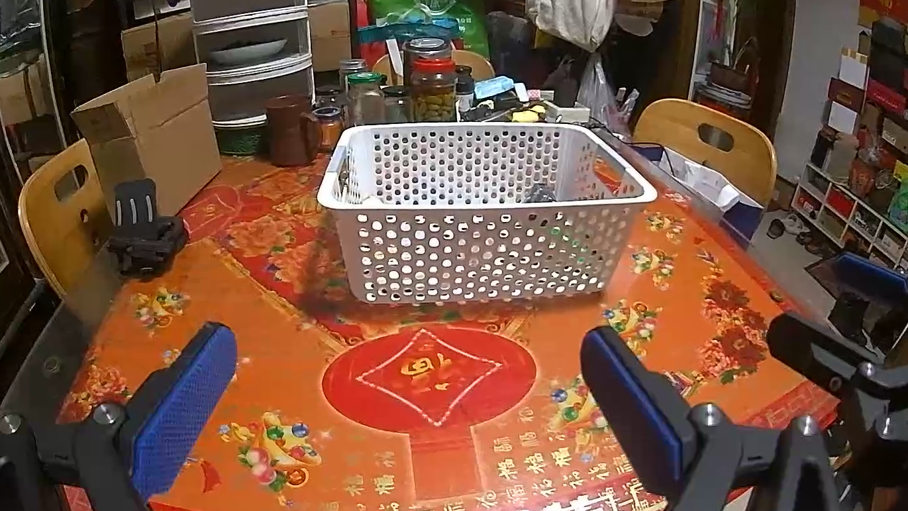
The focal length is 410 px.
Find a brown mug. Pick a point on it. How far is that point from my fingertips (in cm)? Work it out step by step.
Where the fingertips would meet: pixel (407, 314), depth ≈ 13.1 cm
Brown mug: pixel (292, 133), depth ≈ 67.0 cm
Ahead = object depth - fingertip depth = 67.0 - 13.1 = 53.9 cm
Right of the fingertips ≈ -19.7 cm
Down from the fingertips ≈ -16.1 cm
Straight-line distance = √(ahead² + right² + down²) = √(53.9² + (-19.7)² + (-16.1)²) = 59.6 cm
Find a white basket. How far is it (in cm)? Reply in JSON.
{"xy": [436, 220], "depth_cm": 32.1}
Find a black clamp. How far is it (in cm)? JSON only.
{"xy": [145, 240], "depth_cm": 41.4}
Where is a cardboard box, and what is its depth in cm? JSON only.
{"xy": [148, 127], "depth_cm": 47.0}
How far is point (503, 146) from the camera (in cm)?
50.5
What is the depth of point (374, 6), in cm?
121.4
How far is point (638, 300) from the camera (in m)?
0.38
